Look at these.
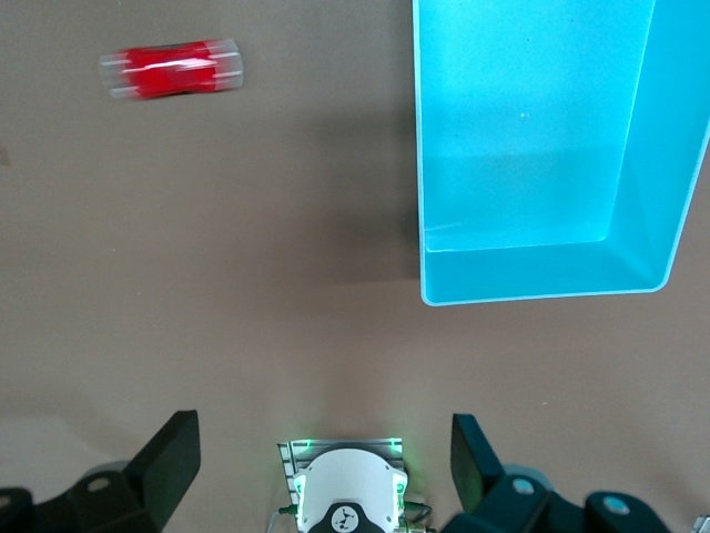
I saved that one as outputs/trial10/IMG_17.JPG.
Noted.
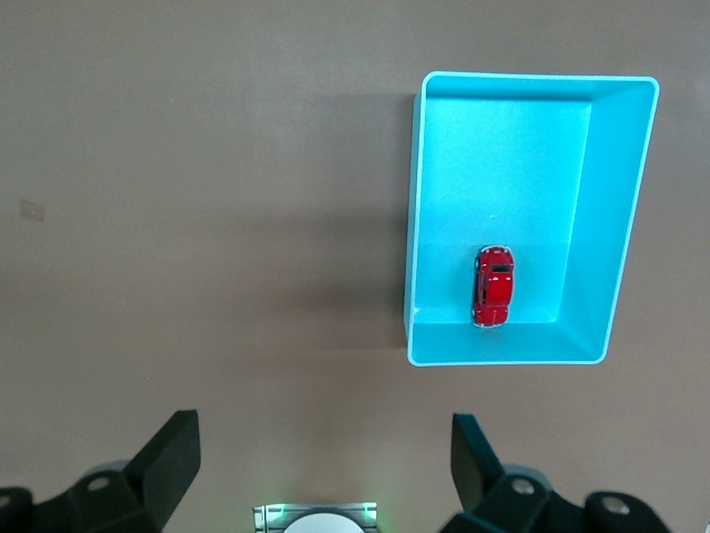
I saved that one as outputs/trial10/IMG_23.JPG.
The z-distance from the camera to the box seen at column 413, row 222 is 0.49 metres.
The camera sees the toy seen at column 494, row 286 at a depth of 0.55 metres.
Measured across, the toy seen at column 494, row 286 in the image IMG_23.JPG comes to 0.05 metres.
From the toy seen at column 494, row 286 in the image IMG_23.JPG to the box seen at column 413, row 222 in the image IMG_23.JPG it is 0.15 metres.
